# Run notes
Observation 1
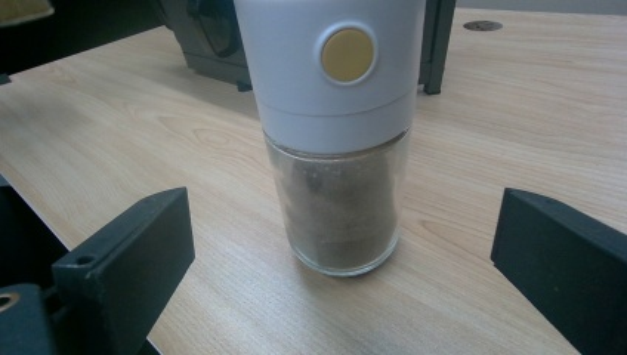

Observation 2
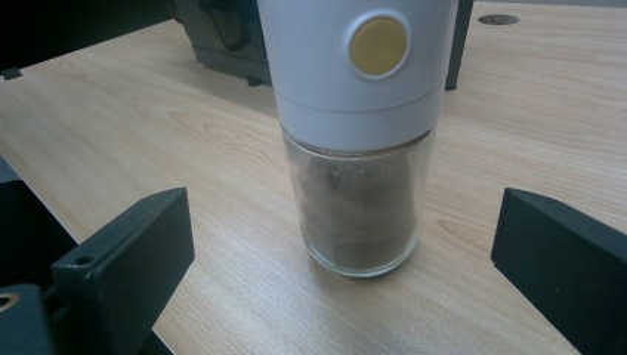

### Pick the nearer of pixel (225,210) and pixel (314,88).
pixel (314,88)

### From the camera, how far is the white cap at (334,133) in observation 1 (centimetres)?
10.3 centimetres

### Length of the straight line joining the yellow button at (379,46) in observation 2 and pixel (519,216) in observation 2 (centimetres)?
5.6 centimetres

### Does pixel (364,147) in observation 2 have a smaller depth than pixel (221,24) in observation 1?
yes

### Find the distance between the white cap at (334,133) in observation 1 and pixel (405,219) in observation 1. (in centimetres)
10.3 centimetres

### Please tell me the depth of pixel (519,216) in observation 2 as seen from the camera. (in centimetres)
8.1 centimetres

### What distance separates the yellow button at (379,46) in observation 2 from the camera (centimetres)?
8.1 centimetres

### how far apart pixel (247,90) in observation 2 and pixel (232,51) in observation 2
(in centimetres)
4.1 centimetres

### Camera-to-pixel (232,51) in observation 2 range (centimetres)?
30.9 centimetres

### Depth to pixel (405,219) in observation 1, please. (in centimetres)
18.6 centimetres

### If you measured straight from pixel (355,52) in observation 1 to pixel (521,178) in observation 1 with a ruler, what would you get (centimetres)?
16.9 centimetres

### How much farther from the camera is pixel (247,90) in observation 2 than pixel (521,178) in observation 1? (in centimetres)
13.0 centimetres

